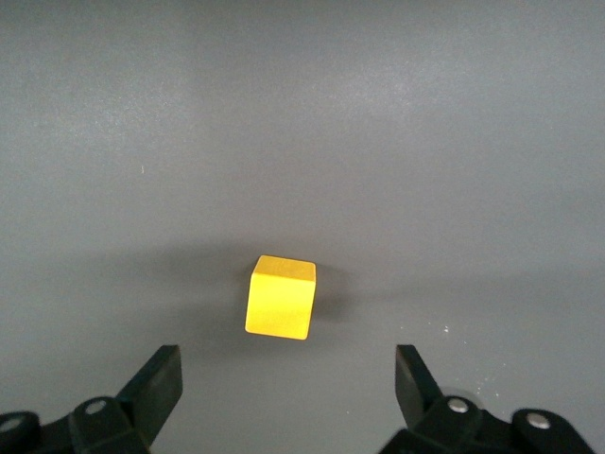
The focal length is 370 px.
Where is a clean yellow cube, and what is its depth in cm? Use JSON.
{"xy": [282, 283], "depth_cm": 27.8}
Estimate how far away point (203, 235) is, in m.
0.33
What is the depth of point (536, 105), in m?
0.30
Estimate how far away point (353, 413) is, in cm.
35.9
